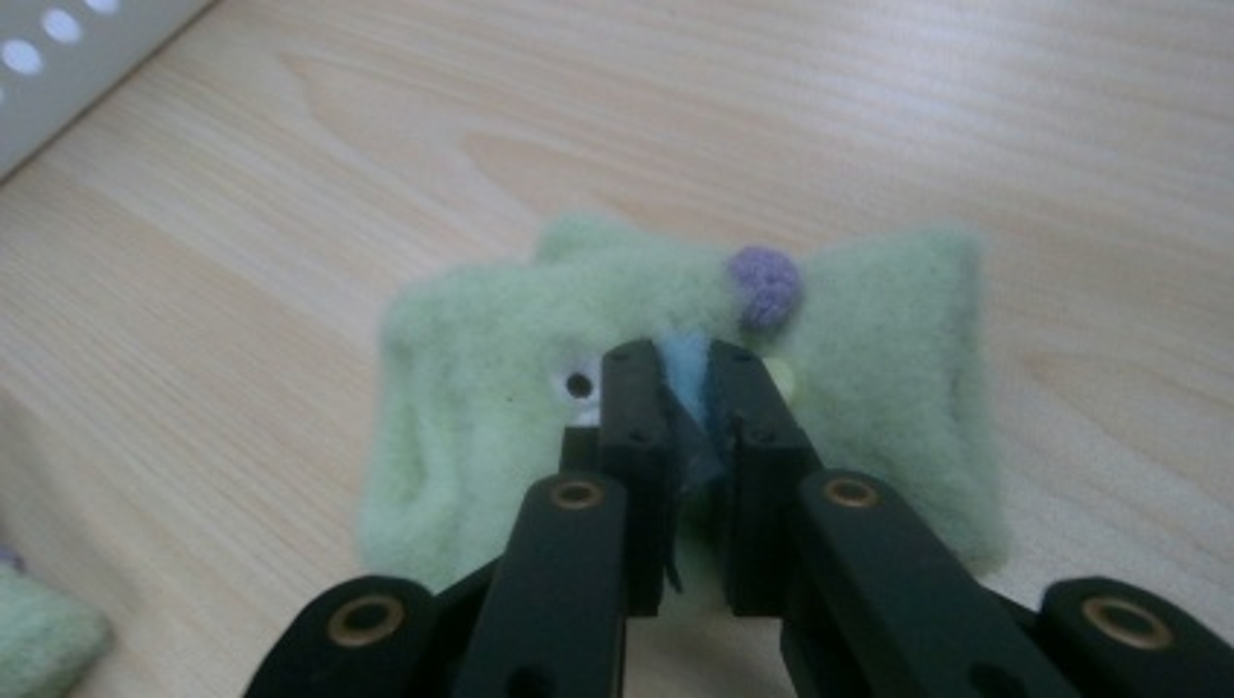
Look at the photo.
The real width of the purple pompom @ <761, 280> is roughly 1.2 centimetres.
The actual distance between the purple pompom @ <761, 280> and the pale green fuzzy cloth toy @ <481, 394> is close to 5.4 centimetres.
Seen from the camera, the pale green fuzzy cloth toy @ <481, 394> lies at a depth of 11.7 centimetres.
